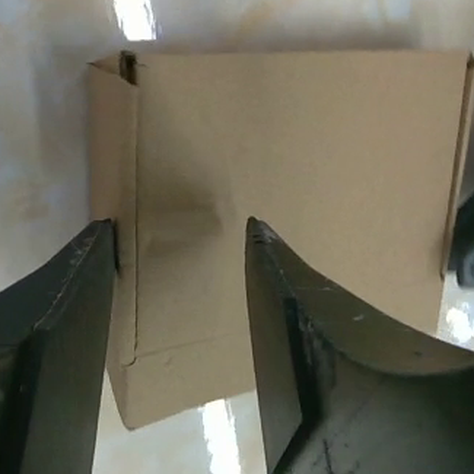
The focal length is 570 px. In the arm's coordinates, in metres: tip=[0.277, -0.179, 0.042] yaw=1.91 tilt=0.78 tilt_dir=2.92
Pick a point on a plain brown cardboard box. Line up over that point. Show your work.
Plain brown cardboard box: pixel (337, 148)
Spot straight below the gripper: (175, 234)
Offset right in the picture ≈ 0.054 m
Offset up in the picture ≈ 0.018 m
Picture right, in the arm's axes = (cos(yaw), sin(yaw)) = (cos(1.91), sin(1.91)) = (-0.333, 0.943)
Picture up, in the arm's axes = (-sin(yaw), cos(yaw)) = (-0.943, -0.333)
Move = offset right × picture right + offset up × picture up = 0.054 × (-0.333, 0.943) + 0.018 × (-0.943, -0.333) = (-0.035, 0.045) m
New position = tip + move = (0.277, -0.179) + (-0.035, 0.045) = (0.242, -0.134) m
Length of the move = √((-0.035)² + 0.045²) = 0.057 m
Lined up before the move (within 0.02 m)? 0.057 ≥ 0.02, so no
